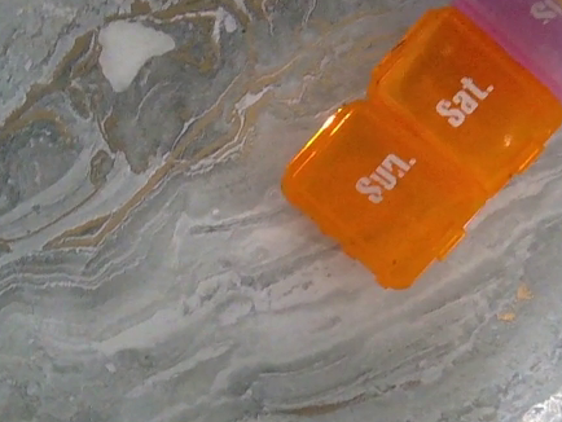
1. With pixel x increasing to the right, is the pill organizer @ (460, 110)'s x-coordinate minus the image centre's x negative or positive?
1: positive 2: negative
1
2. In a left-right mirrored copy of this photo, which side shows the orange lid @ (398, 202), right or left?
1: left 2: right
1
